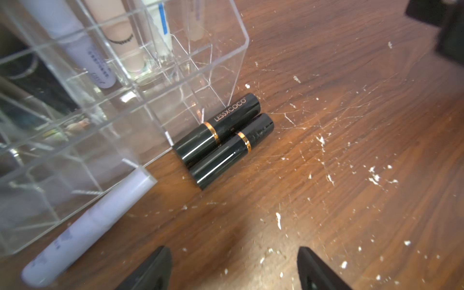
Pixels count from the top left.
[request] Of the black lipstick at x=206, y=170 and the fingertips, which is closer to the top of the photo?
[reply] The black lipstick at x=206, y=170 is closer to the top edge than the fingertips.
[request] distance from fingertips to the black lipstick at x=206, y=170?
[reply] The black lipstick at x=206, y=170 is 0.053 m away.
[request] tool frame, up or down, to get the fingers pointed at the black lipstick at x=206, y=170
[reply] Move up.
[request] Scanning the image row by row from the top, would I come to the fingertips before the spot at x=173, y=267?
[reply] Yes.
